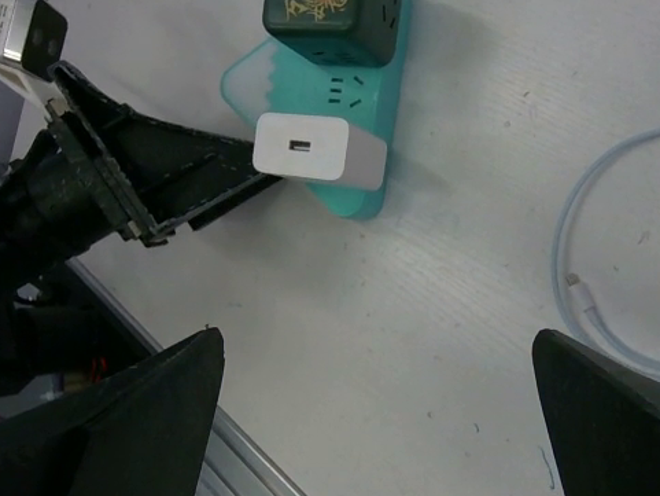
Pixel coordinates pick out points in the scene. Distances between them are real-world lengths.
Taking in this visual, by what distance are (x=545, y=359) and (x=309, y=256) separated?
26.5 cm

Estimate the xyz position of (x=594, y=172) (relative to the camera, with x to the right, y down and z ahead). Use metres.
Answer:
(0.139, -0.040, 0.272)

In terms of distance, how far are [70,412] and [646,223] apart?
0.263 metres

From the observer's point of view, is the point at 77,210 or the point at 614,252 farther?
the point at 77,210

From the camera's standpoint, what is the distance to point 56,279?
0.581 metres

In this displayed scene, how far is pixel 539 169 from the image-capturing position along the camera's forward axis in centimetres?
29.0

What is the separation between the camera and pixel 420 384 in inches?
13.05

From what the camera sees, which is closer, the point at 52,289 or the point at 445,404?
the point at 445,404

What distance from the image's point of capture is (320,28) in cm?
27.4

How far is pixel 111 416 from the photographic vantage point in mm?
89

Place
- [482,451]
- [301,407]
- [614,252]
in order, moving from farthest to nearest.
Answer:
[301,407]
[482,451]
[614,252]

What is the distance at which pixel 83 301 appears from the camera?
0.552 metres

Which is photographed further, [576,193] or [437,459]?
[437,459]

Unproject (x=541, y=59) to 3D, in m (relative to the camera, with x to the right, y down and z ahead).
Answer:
(0.116, -0.104, 0.292)

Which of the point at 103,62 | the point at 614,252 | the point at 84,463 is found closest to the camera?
the point at 84,463

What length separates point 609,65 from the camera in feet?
0.884

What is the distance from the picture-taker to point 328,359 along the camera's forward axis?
0.377 meters

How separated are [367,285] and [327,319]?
0.042m

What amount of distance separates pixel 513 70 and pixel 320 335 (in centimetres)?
21.2

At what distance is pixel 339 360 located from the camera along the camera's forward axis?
371mm

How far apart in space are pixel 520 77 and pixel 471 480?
0.236 m

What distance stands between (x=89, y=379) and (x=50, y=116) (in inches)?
11.44

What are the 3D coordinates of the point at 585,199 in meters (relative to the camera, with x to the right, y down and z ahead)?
(0.135, -0.026, 0.275)
